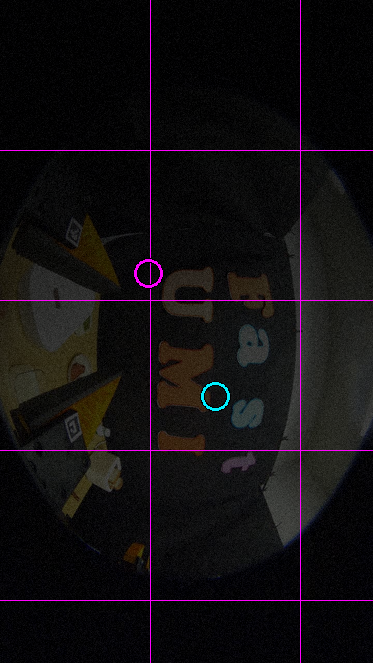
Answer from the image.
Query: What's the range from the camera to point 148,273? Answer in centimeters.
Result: Approximately 86.5 centimeters.
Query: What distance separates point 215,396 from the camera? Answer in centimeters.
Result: Approximately 79.5 centimeters.
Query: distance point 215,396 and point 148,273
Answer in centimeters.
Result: Approximately 78.3 centimeters.
